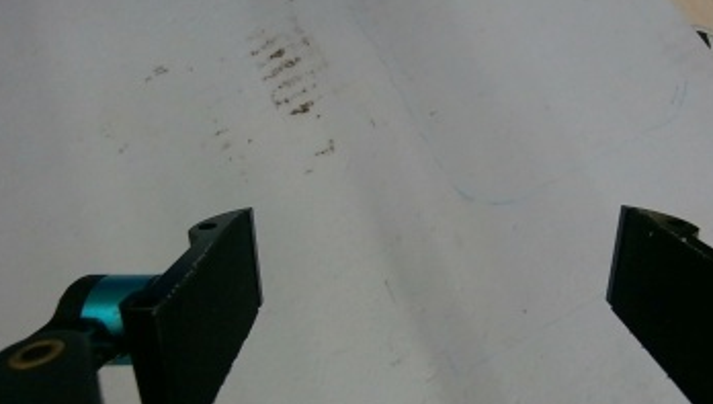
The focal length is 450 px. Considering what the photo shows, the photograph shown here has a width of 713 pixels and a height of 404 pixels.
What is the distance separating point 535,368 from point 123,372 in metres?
0.234

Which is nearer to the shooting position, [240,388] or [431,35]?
[240,388]

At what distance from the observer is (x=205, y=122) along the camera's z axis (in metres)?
0.298

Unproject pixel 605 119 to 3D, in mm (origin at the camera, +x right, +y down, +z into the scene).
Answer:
(161, -53, 276)

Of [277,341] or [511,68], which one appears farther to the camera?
[511,68]

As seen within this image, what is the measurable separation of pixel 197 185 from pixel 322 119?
89mm

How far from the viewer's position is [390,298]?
25.8 centimetres

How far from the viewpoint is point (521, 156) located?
10.80 inches

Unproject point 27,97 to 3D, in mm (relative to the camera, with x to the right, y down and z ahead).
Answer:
(-221, -70, 313)

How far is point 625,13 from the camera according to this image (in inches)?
11.61

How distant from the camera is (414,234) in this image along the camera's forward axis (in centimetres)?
26.7

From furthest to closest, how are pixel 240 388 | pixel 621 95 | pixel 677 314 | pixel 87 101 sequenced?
1. pixel 87 101
2. pixel 621 95
3. pixel 240 388
4. pixel 677 314

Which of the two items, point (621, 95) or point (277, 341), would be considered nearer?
point (277, 341)

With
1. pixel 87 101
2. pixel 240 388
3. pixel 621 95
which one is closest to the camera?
pixel 240 388

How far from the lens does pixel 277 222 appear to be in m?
0.276

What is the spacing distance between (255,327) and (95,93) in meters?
0.193

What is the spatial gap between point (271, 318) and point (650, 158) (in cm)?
25.3

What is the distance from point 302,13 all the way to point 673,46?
25.4 cm

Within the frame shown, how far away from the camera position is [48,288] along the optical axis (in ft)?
0.910

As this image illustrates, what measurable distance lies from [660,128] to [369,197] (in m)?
0.192

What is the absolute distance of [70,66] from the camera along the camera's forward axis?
317 mm

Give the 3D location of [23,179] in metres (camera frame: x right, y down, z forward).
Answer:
(-0.213, -0.014, 0.298)

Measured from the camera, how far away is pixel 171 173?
0.290 metres
